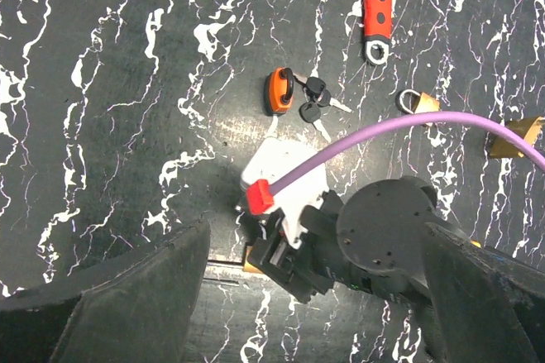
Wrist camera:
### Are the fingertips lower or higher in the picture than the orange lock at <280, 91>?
The fingertips are lower in the picture.

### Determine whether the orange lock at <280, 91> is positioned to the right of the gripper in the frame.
no

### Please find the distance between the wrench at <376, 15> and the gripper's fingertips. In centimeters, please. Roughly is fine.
37 centimeters.

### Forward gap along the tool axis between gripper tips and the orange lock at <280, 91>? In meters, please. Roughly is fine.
I'd say 0.23 meters.

